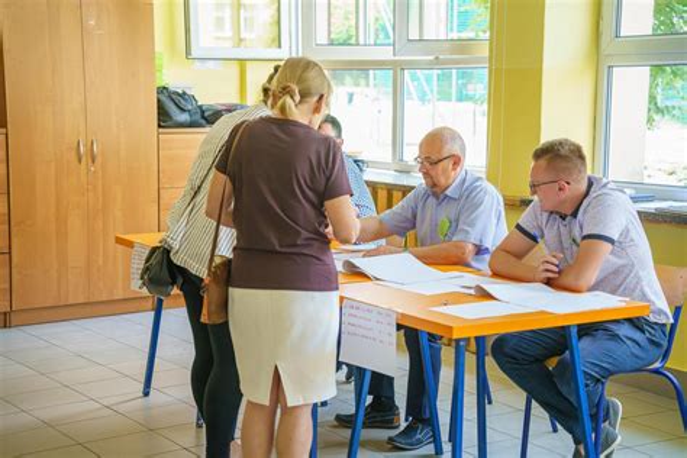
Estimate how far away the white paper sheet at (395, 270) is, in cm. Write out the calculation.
Edge pixels: (345, 262), (446, 276)
True size ≈ 33.3 cm
Size in the image = sqrt((446 - 345)^2 + (276 - 262)^2) = 102 px
Focal length ≈ 1060 px
Distance from the camera = focal length * true size / size in the image = 1060 * 33.3 / 102 = 346.1 cm
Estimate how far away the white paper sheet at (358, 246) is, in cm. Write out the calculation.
Edge pixels: (336, 248), (380, 244)
True size ≈ 16.8 cm
Size in the image = sqrt((380 - 336)^2 + (248 - 244)^2) = 44 px
Distance from the camera = focal length * true size / size in the image = 1060 * 16.8 / 44 = 404.7 cm
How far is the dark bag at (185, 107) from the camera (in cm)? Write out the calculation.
Edge pixels: (157, 119), (205, 120)
True size ≈ 27.7 cm
Size in the image = sqrt((205 - 157)^2 + (120 - 119)^2) = 48 px
Distance from the camera = focal length * true size / size in the image = 1060 * 27.7 / 48 = 611.7 cm
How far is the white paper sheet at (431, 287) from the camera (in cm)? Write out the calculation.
Edge pixels: (382, 285), (467, 285)
True size ≈ 25.9 cm
Size in the image = 467 - 382 = 85 px
Distance from the camera = focal length * true size / size in the image = 1060 * 25.9 / 85 = 323.0 cm
